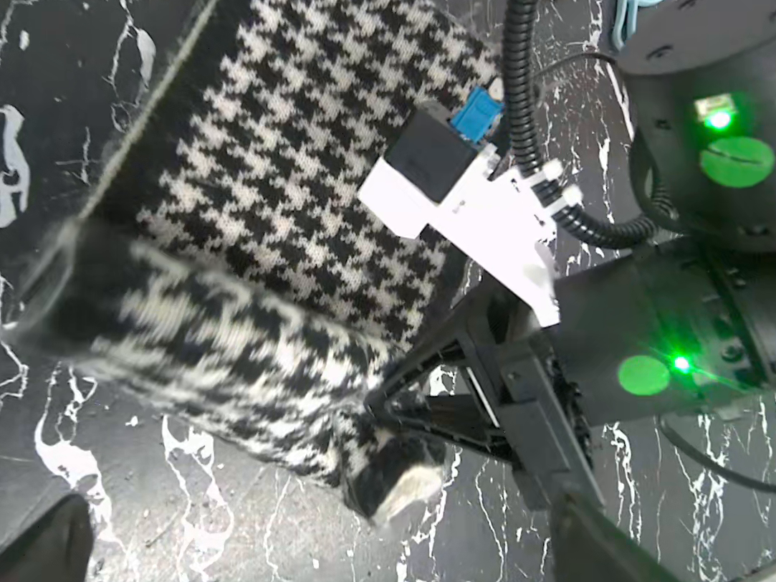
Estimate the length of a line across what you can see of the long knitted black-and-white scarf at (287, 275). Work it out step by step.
Actual size ≈ 26.1 cm
Edge pixels: (209, 431), (425, 0)
Size in pixels = √((425 − 209)² + (431 − 0)²) = 482 px
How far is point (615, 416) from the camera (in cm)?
17.5
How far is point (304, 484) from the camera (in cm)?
26.8
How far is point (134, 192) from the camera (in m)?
0.23
